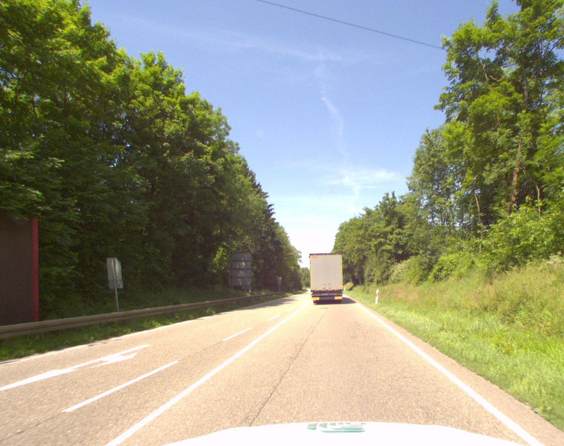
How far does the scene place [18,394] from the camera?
19.2 feet

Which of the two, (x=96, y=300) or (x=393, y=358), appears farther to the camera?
(x=96, y=300)

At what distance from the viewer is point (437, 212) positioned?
33.6 meters

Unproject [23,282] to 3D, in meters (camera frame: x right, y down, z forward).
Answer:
(-8.26, 2.02, 13.10)

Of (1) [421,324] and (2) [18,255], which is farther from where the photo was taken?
(2) [18,255]

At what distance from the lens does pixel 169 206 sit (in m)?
29.4

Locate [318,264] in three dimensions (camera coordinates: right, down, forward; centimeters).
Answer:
(298, 311, 2768)

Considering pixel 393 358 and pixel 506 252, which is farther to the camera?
pixel 506 252

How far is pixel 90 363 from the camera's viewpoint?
8.06 meters

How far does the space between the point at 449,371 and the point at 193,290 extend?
2800cm

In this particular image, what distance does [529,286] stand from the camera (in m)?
9.53

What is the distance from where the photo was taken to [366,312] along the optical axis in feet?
62.0

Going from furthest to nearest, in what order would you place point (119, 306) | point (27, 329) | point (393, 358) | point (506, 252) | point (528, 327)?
1. point (119, 306)
2. point (506, 252)
3. point (27, 329)
4. point (528, 327)
5. point (393, 358)

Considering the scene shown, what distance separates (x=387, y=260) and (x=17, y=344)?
134 ft

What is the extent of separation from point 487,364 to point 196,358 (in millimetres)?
5765

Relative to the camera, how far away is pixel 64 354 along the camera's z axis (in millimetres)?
9592

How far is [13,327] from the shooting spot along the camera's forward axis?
10245 mm

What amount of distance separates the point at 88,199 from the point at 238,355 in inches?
569

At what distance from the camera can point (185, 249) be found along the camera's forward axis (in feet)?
102

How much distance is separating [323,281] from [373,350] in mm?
19590

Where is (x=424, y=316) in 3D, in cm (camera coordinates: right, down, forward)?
(609, 386, 1449)

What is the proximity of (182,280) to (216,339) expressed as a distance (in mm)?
21680

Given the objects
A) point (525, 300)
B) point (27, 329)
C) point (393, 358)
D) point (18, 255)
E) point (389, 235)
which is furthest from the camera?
point (389, 235)
